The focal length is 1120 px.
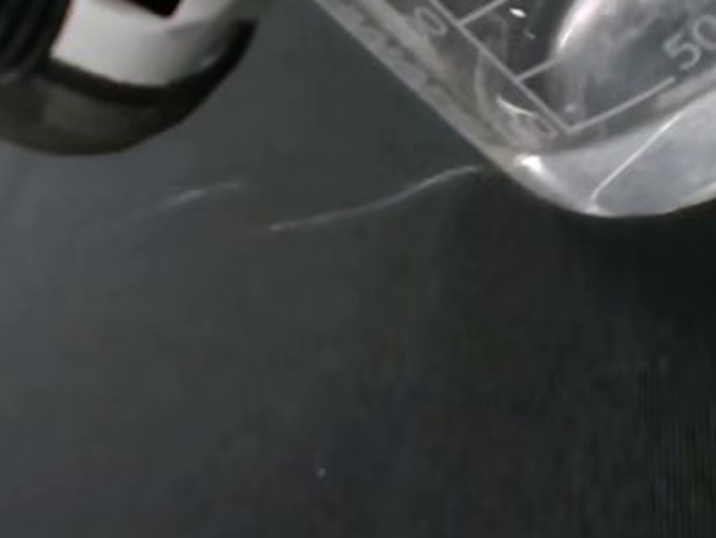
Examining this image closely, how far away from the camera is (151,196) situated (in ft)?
0.898

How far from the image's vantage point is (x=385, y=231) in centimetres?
17.7

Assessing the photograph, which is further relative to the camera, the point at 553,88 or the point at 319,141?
the point at 319,141

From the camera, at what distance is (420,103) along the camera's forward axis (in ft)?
0.632

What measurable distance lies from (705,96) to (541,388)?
0.037 m

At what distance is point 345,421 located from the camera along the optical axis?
156 millimetres

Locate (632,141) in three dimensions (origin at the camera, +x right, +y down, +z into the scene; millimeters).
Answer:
(30, -14, 125)

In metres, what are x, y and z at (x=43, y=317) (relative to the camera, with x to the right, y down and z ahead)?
(-0.081, 0.012, 0.283)

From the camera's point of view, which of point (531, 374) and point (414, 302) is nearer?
point (531, 374)

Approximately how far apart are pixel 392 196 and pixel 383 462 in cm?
5.3

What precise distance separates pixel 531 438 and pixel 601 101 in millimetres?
38

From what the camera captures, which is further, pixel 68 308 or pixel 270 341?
pixel 68 308

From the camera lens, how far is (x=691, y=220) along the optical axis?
127 mm

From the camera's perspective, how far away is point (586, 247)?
0.138 m

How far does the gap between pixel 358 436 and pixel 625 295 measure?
0.141 feet

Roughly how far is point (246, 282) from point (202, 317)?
1.3cm

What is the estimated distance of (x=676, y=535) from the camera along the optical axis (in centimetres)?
10.6

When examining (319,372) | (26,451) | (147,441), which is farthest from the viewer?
(26,451)

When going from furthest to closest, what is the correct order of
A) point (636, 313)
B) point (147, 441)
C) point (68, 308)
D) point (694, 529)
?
point (68, 308)
point (147, 441)
point (636, 313)
point (694, 529)

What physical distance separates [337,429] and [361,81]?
8.4cm

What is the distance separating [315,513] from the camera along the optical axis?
0.490 feet

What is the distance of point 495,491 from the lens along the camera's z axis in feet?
0.415

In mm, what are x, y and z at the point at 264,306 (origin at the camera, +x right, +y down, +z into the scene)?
(-16, 7, 194)
